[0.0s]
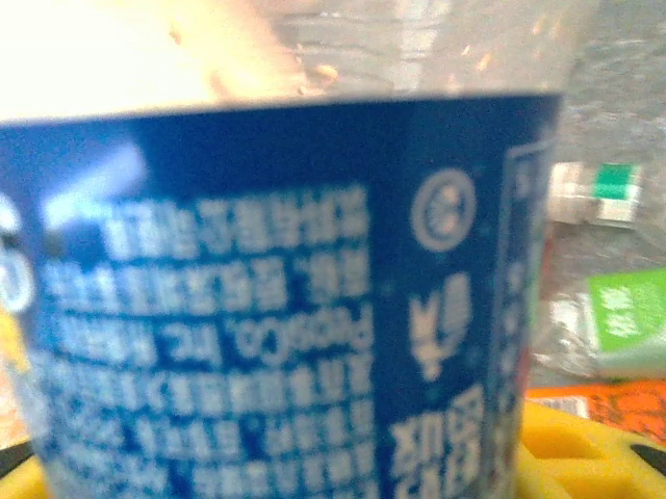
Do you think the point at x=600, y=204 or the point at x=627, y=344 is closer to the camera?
The point at x=627, y=344, I think.
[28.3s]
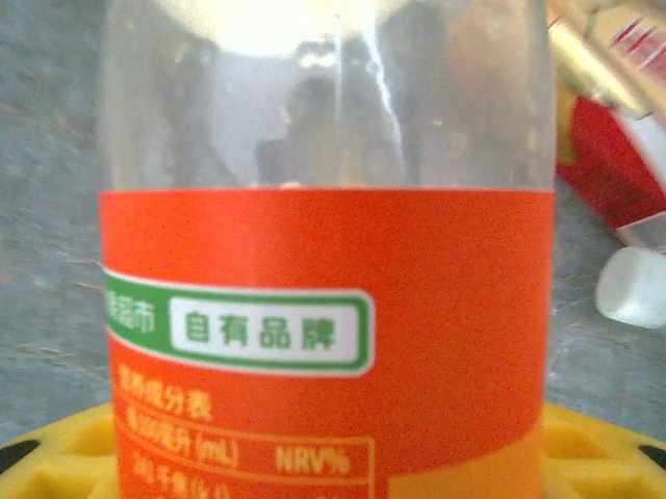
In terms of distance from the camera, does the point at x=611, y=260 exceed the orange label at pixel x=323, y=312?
Yes.
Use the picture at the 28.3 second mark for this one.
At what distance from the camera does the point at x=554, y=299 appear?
Somewhere near 20.2 cm.
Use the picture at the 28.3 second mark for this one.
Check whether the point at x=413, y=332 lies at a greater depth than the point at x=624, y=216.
No.
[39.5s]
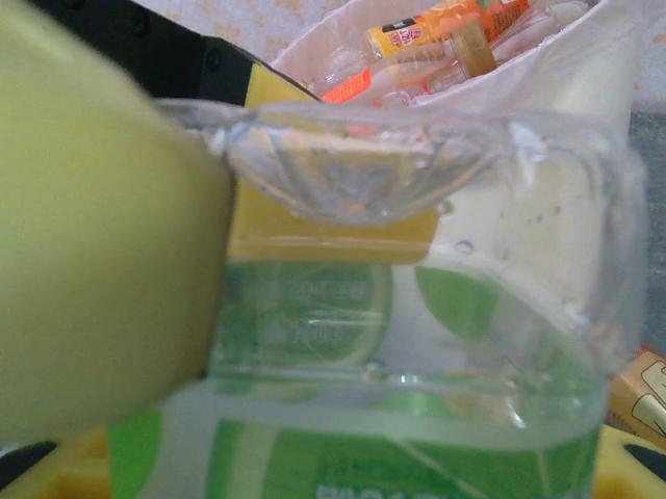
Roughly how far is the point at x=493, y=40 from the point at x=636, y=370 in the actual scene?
Straight line: 26.7 cm.
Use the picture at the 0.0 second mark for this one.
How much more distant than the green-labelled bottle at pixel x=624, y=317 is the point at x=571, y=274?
The point at x=571, y=274 sits 7.3 cm further back.
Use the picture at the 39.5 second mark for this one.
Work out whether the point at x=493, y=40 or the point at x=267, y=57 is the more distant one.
The point at x=267, y=57, it's more distant.
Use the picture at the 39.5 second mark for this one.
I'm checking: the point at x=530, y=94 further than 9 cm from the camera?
Yes.
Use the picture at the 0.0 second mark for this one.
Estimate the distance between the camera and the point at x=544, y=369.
About 22.8 cm from the camera.
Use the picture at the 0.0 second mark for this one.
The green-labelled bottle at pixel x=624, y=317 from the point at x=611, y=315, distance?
They're about 0.6 cm apart.
